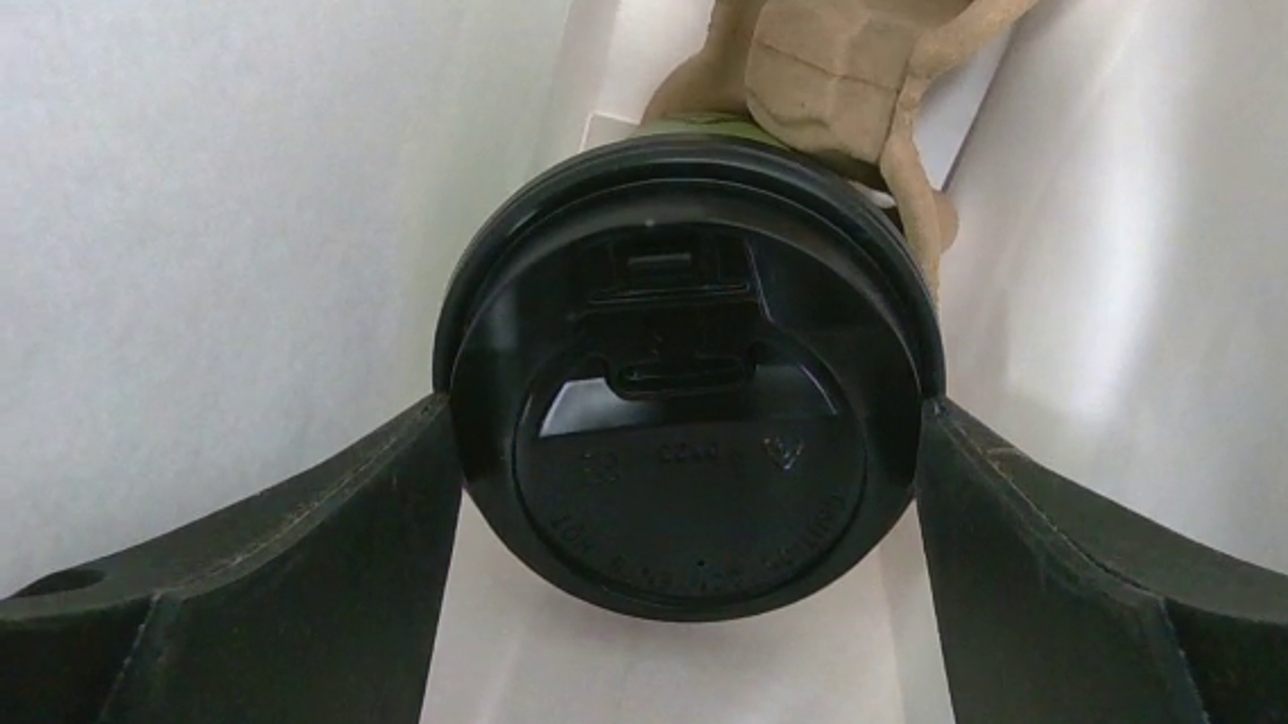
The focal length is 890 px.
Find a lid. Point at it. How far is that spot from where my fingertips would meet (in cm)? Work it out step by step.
Where the fingertips would meet: pixel (692, 421), depth ≈ 14.9 cm
Lid: pixel (687, 360), depth ≈ 13.7 cm
Ahead = object depth - fingertip depth = 13.7 - 14.9 = -1.2 cm
Right of the fingertips ≈ 0.0 cm
Down from the fingertips ≈ -1.1 cm
Distance = √(ahead² + right² + down²) = √((-1.2)² + 0.0² + (-1.1)²) = 1.6 cm
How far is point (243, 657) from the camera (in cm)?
7.7
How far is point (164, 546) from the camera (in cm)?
8.6
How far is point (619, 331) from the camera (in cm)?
13.5
